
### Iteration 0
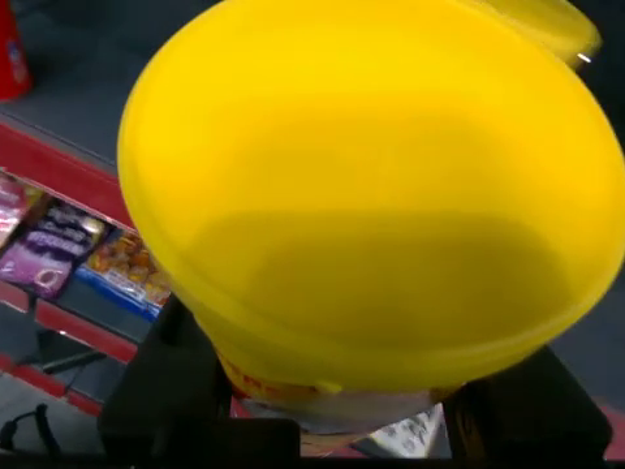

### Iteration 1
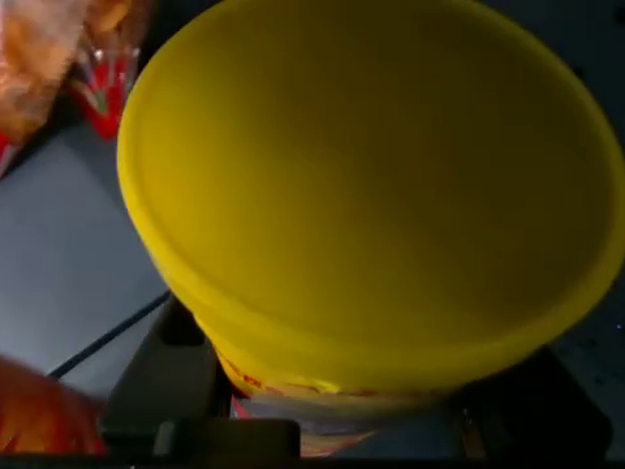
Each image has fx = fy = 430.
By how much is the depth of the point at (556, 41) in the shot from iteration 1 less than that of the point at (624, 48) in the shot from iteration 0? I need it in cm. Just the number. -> 24.9
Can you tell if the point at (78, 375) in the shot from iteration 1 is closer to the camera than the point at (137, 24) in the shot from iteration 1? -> Yes.
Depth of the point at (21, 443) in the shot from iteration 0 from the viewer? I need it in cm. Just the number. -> 92.4
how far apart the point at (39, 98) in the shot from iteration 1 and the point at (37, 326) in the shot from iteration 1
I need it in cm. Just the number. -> 17.6
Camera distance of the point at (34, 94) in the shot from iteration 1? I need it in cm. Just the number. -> 32.0
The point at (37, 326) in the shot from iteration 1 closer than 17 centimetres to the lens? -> No.
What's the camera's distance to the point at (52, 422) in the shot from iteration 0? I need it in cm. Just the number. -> 94.0
